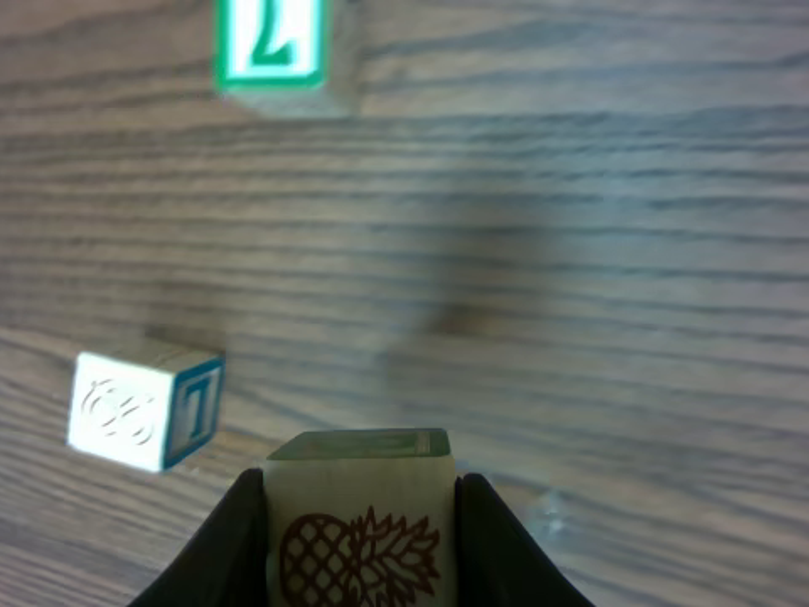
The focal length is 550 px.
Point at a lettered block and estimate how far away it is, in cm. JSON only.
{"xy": [289, 58], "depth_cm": 13.3}
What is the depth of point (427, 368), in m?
0.164
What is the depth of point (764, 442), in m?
0.147
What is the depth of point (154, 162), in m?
0.177
